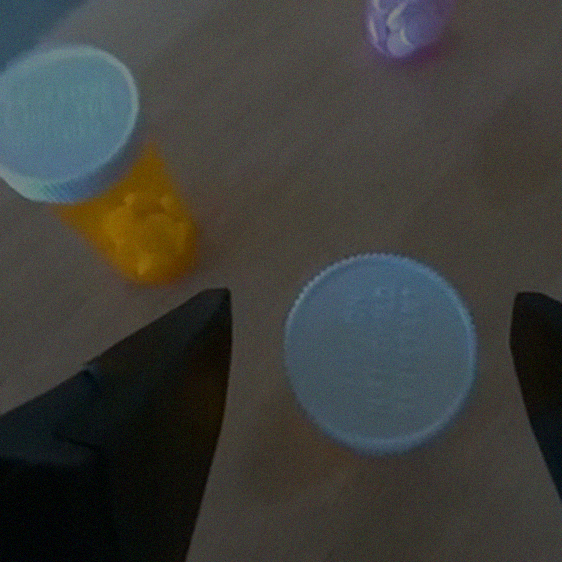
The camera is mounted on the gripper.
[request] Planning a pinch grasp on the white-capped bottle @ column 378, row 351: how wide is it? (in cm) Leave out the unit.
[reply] 2.5
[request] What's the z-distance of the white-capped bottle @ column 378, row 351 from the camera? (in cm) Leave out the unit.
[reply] 8.5
